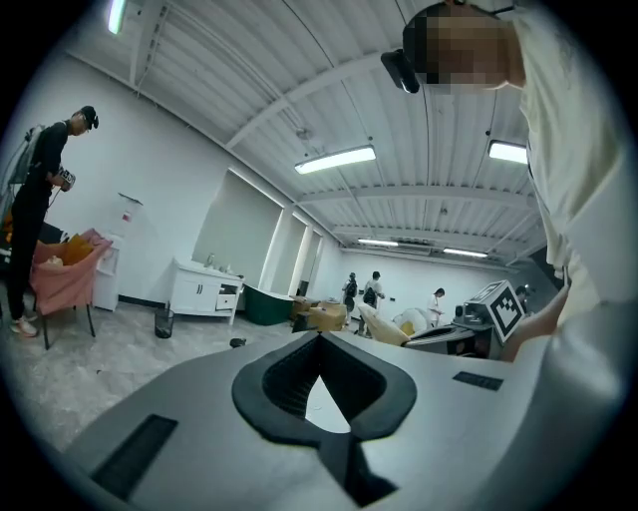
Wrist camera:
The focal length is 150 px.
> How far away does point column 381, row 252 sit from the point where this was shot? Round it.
464 centimetres.
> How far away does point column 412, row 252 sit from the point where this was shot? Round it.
417 centimetres.
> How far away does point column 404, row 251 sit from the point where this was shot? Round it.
429 centimetres.
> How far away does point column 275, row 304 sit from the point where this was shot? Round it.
273 centimetres.
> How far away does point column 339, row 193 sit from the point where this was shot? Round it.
290 centimetres.
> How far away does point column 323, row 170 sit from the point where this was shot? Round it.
246 centimetres.
